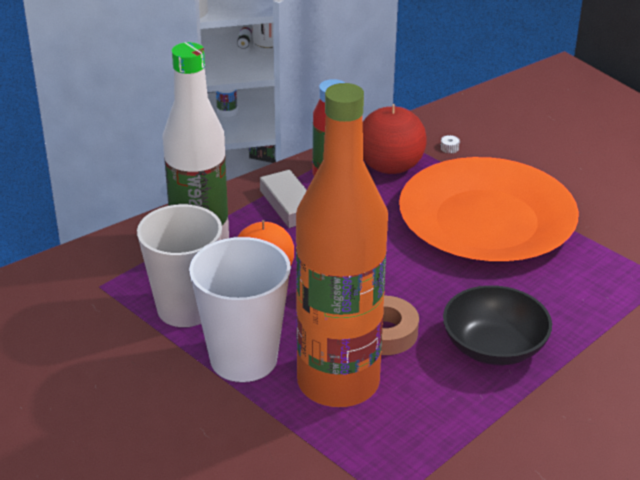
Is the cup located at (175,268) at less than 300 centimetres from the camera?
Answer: Yes
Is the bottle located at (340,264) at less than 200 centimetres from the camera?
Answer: Yes
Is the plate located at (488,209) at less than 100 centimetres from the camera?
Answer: No
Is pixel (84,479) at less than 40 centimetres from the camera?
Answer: No
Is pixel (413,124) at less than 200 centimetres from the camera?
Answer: Yes
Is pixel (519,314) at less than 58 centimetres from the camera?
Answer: No
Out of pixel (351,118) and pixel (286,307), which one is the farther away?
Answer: Pixel (286,307)
